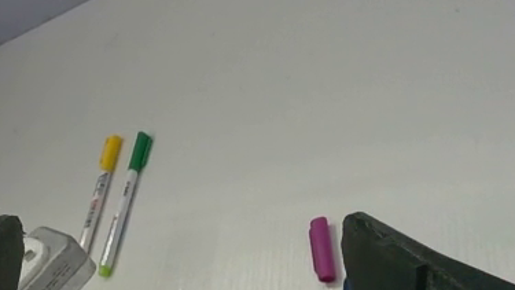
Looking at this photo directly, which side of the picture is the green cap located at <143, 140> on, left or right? left
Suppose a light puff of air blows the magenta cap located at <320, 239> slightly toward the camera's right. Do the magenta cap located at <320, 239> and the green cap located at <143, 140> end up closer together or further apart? further apart
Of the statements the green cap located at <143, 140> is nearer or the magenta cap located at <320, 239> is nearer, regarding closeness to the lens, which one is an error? the green cap is nearer
